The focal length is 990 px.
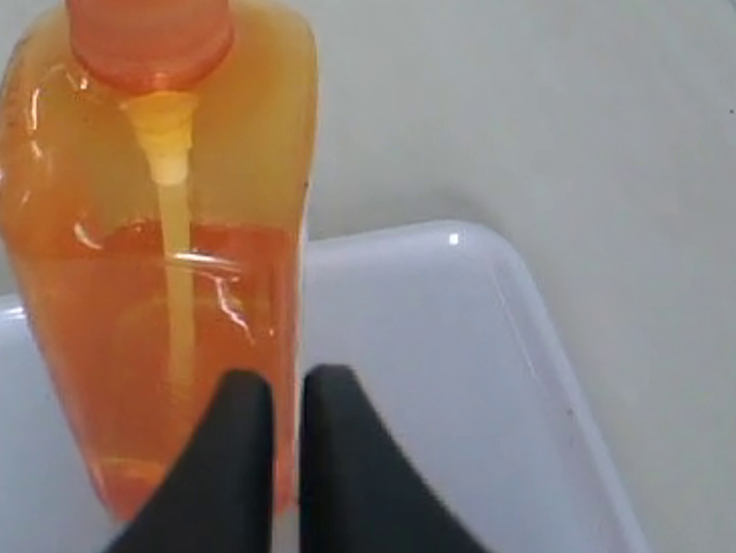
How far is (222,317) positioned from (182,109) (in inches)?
2.20

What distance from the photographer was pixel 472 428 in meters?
0.413

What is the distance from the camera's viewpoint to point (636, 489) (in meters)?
0.408

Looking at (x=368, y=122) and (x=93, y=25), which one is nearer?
(x=93, y=25)

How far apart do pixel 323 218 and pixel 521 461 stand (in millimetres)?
138

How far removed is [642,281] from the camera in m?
0.459

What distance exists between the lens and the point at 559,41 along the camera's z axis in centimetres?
53.6

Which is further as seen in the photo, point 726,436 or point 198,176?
point 726,436

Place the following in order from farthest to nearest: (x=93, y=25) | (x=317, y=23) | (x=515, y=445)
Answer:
(x=317, y=23)
(x=515, y=445)
(x=93, y=25)

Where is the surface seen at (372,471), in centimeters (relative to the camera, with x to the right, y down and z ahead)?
(0.0, 1.8, 9.4)

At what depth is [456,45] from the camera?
0.529 meters

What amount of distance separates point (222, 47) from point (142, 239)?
1.88 inches

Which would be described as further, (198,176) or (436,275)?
(436,275)

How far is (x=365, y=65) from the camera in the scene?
51.5cm

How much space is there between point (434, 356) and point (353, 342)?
0.034 m

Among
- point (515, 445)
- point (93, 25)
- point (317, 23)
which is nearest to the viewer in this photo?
point (93, 25)

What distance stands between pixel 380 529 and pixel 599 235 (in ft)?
1.319

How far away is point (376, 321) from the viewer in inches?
17.11

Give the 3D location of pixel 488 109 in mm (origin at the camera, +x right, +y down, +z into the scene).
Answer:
(62, -85, 506)

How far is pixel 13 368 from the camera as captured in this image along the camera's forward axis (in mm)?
406

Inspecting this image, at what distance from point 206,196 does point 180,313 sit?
0.036 m

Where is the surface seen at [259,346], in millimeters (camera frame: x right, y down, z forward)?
(-28, 18, 254)

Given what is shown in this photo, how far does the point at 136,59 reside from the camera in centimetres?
20.0
